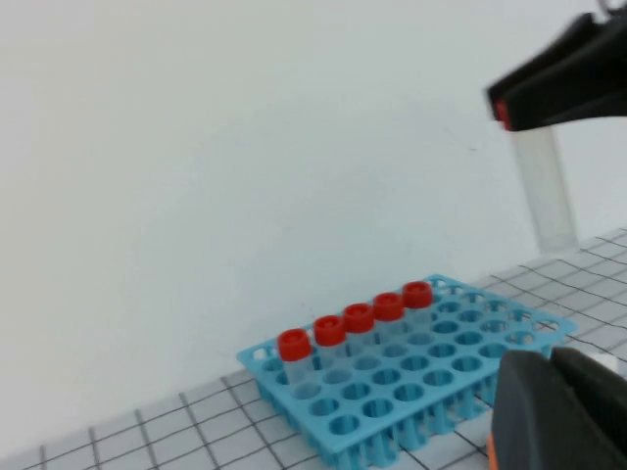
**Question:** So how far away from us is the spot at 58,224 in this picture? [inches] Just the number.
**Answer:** 22.8

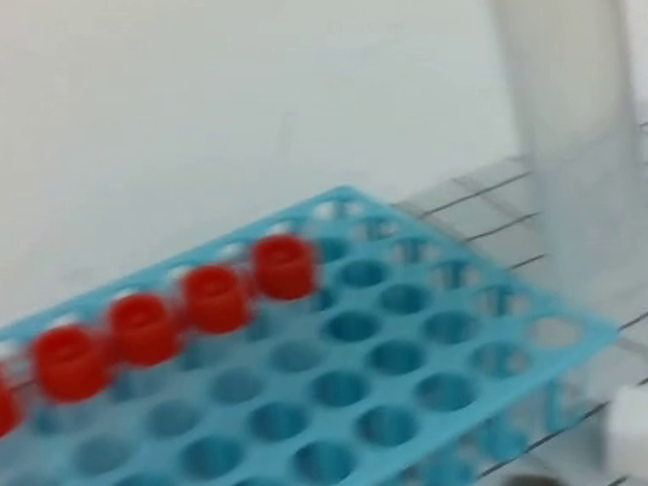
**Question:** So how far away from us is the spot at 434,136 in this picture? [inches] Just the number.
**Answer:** 26.8

